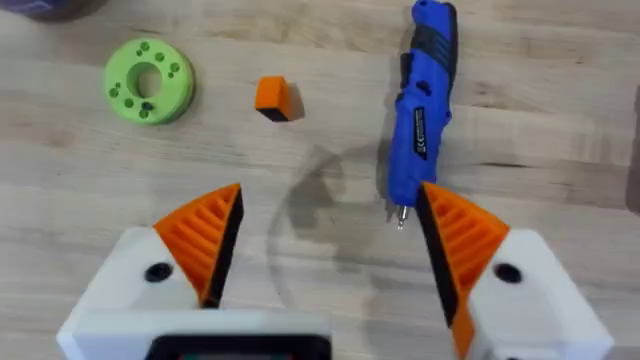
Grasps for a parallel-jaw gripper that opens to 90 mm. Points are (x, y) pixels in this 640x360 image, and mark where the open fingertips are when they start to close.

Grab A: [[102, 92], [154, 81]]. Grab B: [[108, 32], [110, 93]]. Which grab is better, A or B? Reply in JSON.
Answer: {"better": "A", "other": "finger_hits_object"}

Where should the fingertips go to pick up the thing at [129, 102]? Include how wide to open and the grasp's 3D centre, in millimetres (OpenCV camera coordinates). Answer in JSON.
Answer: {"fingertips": [[154, 83], [175, 38]], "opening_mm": 53, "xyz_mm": [-171, -122, 392]}

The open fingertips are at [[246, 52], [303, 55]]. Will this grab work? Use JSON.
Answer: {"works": false, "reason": "misses"}

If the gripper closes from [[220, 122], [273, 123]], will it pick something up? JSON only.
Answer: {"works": false, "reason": "finger_hits_object"}

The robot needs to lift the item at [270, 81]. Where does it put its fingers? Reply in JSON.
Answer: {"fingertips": [[248, 97], [294, 95]]}

